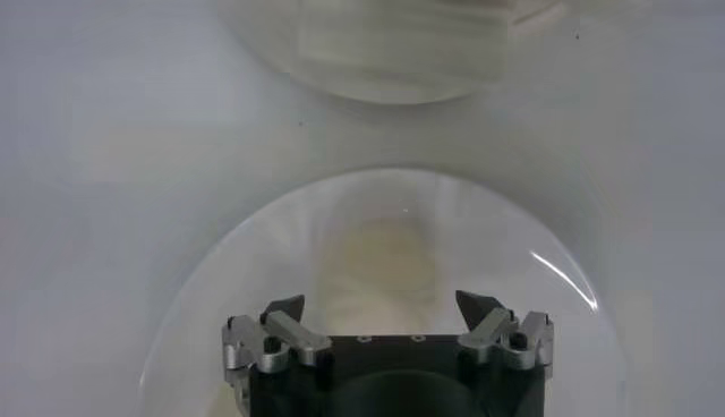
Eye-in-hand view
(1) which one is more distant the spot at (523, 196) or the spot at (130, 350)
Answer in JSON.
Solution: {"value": "spot at (523, 196)"}
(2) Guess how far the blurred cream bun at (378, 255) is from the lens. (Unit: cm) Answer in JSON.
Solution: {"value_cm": 25.3}
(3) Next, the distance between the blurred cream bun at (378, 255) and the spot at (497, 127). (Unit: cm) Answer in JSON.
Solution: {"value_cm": 13.3}
